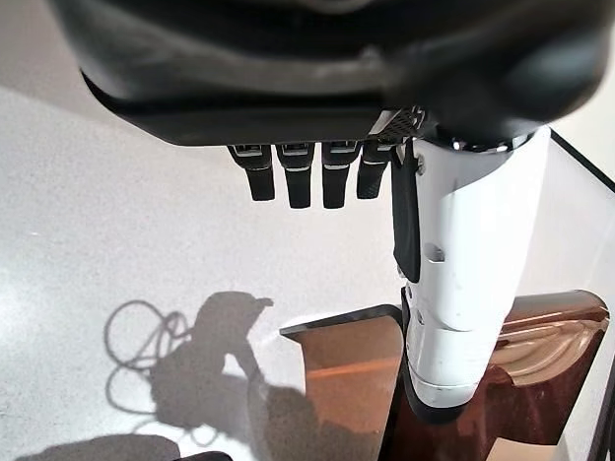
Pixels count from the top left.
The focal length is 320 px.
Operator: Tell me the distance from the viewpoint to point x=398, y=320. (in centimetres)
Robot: 23.3 centimetres
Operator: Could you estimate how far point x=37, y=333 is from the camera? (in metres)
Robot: 0.446 metres
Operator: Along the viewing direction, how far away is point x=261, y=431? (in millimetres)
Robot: 472 millimetres
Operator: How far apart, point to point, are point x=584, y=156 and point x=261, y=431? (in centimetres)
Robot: 170.4 centimetres
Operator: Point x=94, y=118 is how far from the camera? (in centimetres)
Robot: 64.1 centimetres
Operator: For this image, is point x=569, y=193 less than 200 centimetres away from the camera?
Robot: yes
